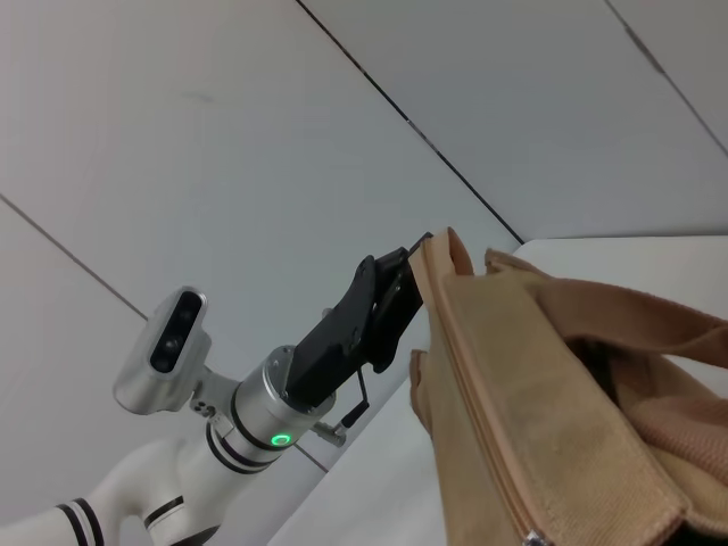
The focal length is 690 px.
1. In this photo, does the spot at (33,243) lie less than 36cm from the point the shot was taken from? True or false?
False
2. camera to the spot at (534,61) distance pls
Give it in centimetres. Leave out the unit.
62.4
3. Report the point-to-point distance between the spot at (679,215) and the spot at (39,270). Give it in centimetres. Leave out the unit.
66.3
4. which is nearer, the spot at (679,215) or the spot at (39,270)
spot at (679,215)
5. If you measured straight from the spot at (87,200) to the spot at (373,466) with a ruler, what would you get (centimetres)? Leave out the unit.
43.9
